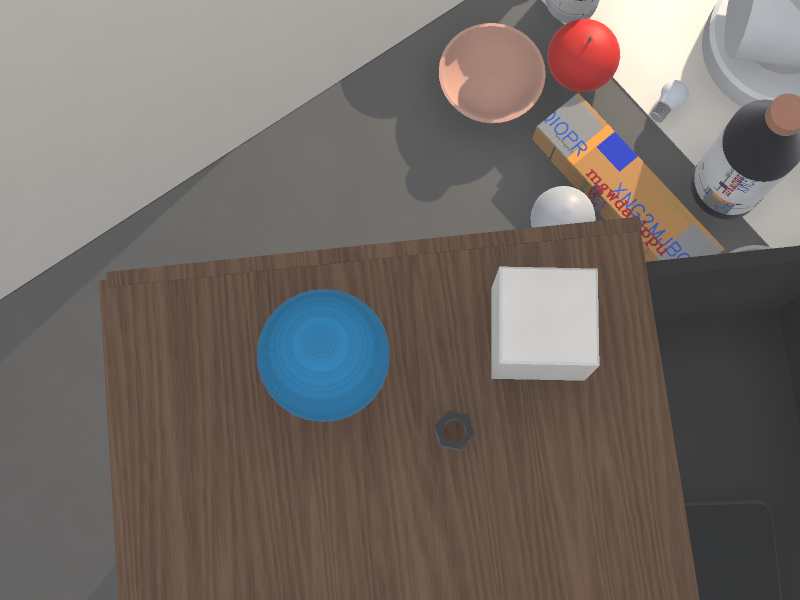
<question>which one is more distant the spot at pixel (619,350) or the bottle near (748,157)
Options: the bottle near (748,157) | the spot at pixel (619,350)</question>
<answer>the bottle near (748,157)</answer>
<question>What's the z-distance of the box near (620,182) from the camera?
Options: 73.8 in | 43.1 in | 126.2 in</question>
<answer>43.1 in</answer>
<question>Less than 40 in from the camera: is that where the nut near (459,419) is?
Options: Yes | No</question>
<answer>Yes</answer>
<question>Please report the distance between the lens and the spot at pixel (655,230).
Options: 30.1 in | 42.8 in</question>
<answer>42.8 in</answer>
<question>The cube near (544,323) is how far from the camera?
Options: 11.7 in | 21.0 in | 6.5 in</question>
<answer>21.0 in</answer>
